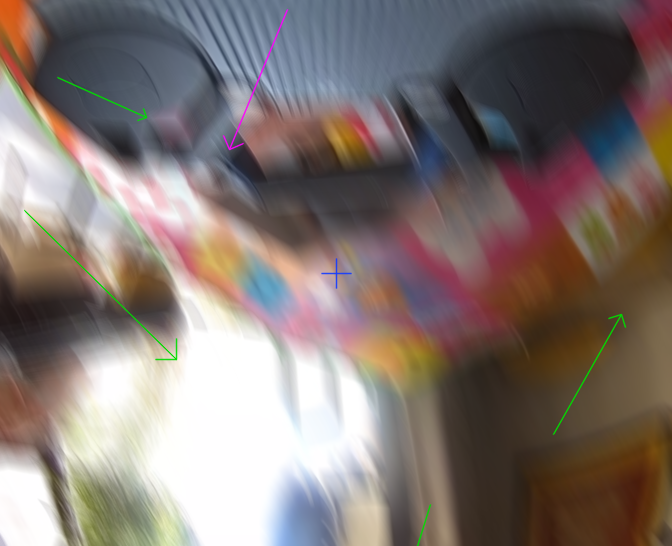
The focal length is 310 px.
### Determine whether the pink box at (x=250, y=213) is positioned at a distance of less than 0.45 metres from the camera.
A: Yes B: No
A: Yes

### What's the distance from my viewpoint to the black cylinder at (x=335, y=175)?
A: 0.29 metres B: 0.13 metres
B: 0.13 metres

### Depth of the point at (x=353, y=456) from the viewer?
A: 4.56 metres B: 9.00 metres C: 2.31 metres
C: 2.31 metres

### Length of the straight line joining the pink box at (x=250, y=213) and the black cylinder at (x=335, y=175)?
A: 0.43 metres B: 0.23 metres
B: 0.23 metres

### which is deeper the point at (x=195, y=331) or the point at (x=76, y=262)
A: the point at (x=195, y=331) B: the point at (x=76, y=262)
A: the point at (x=195, y=331)

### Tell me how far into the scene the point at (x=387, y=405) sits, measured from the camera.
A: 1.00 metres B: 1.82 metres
A: 1.00 metres

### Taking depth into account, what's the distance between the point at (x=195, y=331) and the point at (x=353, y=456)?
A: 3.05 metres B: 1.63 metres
B: 1.63 metres

